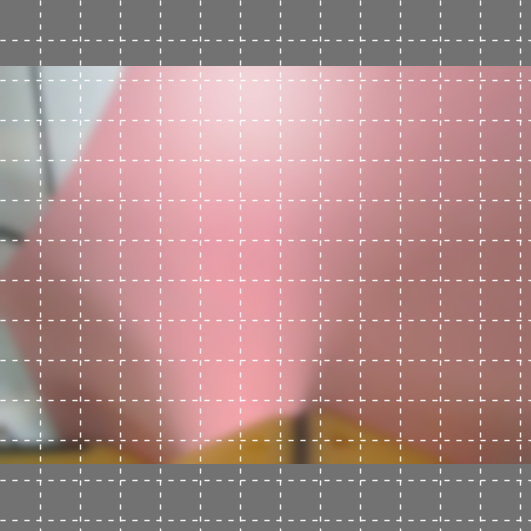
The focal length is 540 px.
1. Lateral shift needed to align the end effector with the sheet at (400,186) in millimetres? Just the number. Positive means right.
+13
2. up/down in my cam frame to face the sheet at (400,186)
up
